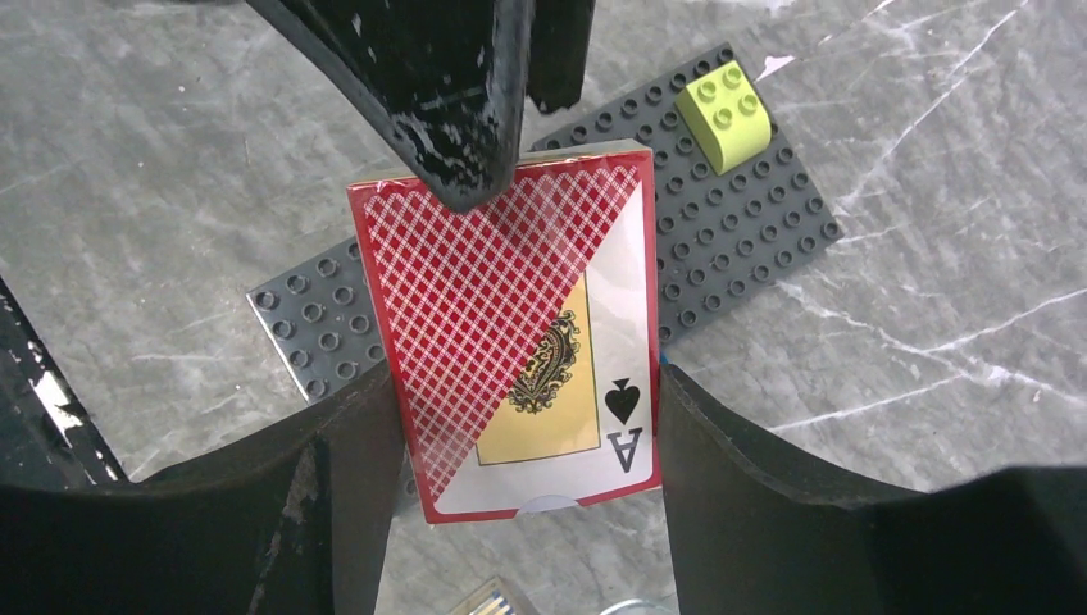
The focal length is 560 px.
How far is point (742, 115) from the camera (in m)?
0.285
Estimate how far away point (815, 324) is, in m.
0.324
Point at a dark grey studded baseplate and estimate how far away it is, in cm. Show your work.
Pixel: (745, 221)
Endpoints: (628, 92), (751, 293)
Size in pixels = sqrt((751 - 628)^2 + (293 - 92)^2) = 236 px
Actual size: about 12.6 cm
Depth = focal length * actual size / size in pixels = 560 * 12.6 / 236 = 29.9 cm
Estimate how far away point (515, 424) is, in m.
0.136
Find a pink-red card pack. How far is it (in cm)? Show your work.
Pixel: (514, 282)
Endpoints: (387, 356), (655, 314)
Size in pixels = sqrt((655 - 387)^2 + (356 - 314)^2) = 271 px
Actual size: about 6.2 cm
Depth = focal length * actual size / size in pixels = 560 * 6.2 / 271 = 12.8 cm
